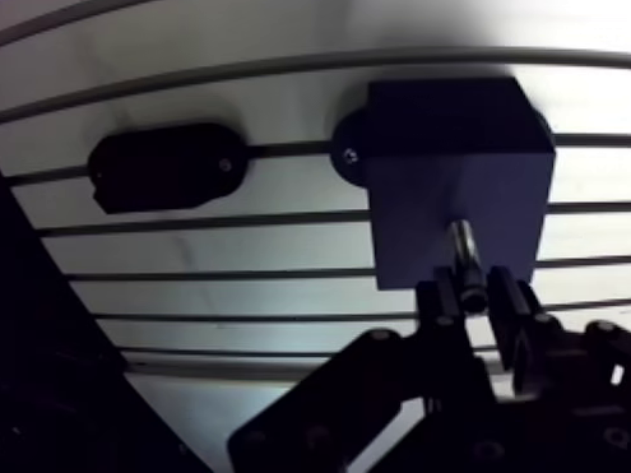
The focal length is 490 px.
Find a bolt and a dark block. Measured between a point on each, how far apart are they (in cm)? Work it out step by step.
Bolt: pixel (465, 253), depth ≈ 18.3 cm
Dark block: pixel (453, 166), depth ≈ 18.5 cm
Difference in the image plane ≈ 3.3 cm
Depth difference = 18.5 − 18.3 = 0.2 cm
Distance = √(difference in the image plane² + depth difference²) = √(3.3² + 0.2²) = 3.3 cm
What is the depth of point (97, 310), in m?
0.366
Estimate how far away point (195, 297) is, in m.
0.351
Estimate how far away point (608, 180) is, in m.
0.272
